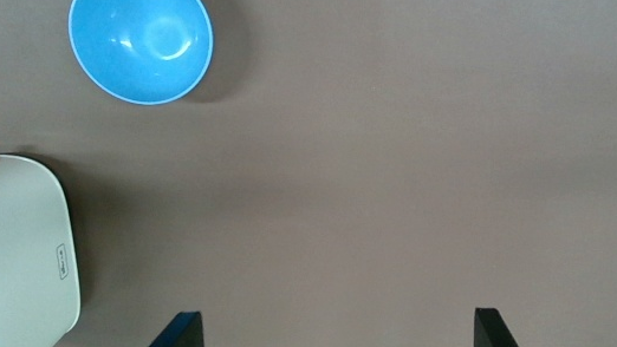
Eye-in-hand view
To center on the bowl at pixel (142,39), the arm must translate left.
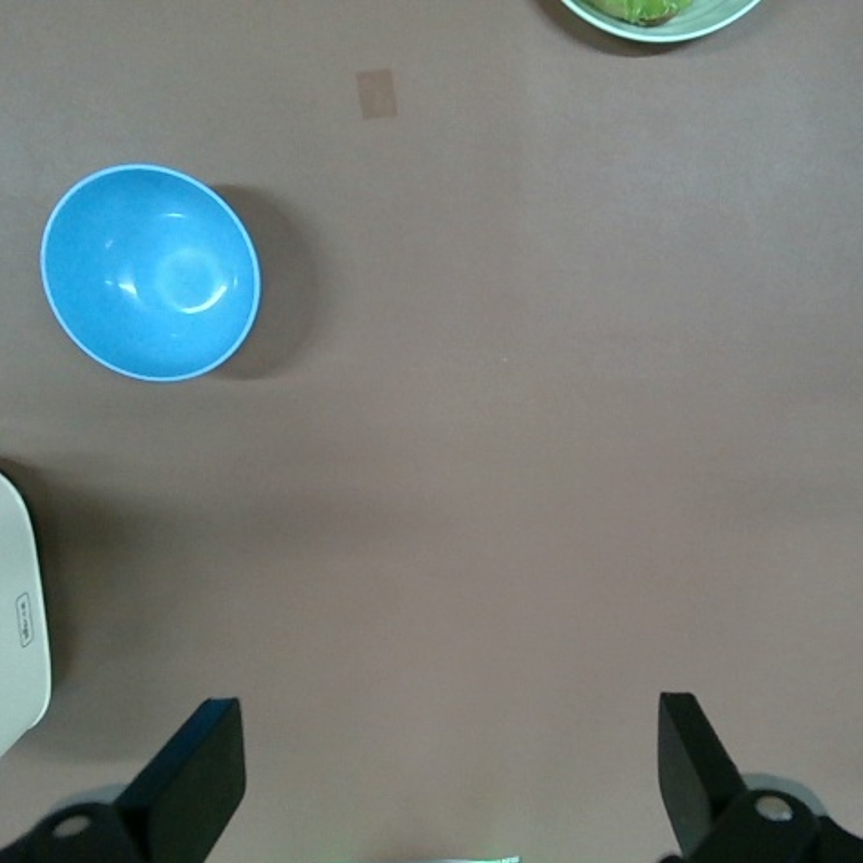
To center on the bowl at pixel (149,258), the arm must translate left.
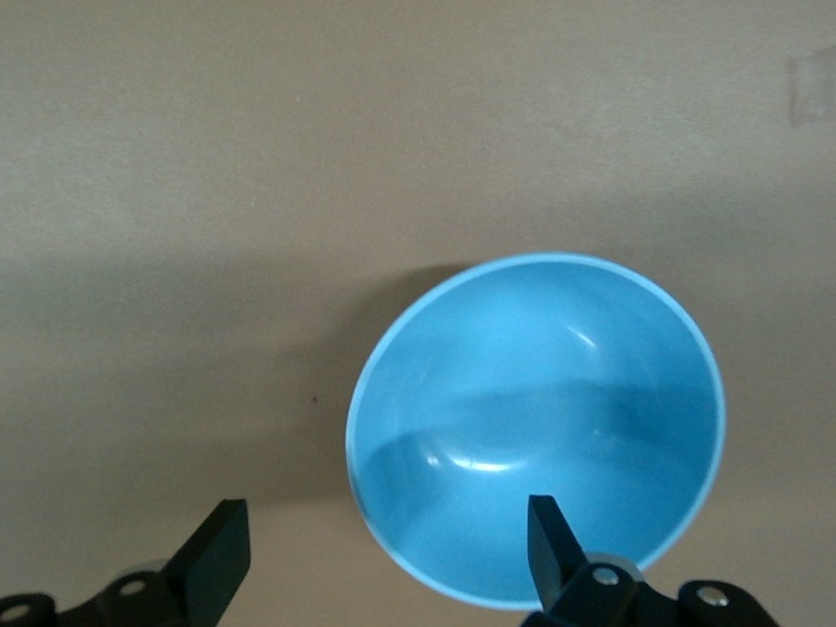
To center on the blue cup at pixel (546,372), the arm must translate right.
